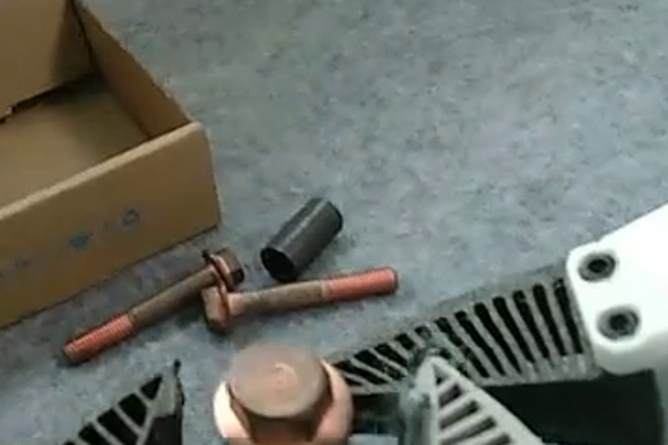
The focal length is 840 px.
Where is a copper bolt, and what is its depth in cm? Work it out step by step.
Pixel: (224, 305)
Endpoints: (205, 310), (394, 290)
Span in pixels = √((394 − 205)² + (310 − 290)²) = 190 px
Physical span ≈ 7.3 cm
Depth = focal length × physical span / span in pixels = 840 × 7.3 / 190 = 32.3 cm
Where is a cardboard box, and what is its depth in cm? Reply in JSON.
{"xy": [49, 164], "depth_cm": 40.6}
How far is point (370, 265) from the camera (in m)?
0.338
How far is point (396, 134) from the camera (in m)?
0.394
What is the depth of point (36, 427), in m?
0.302
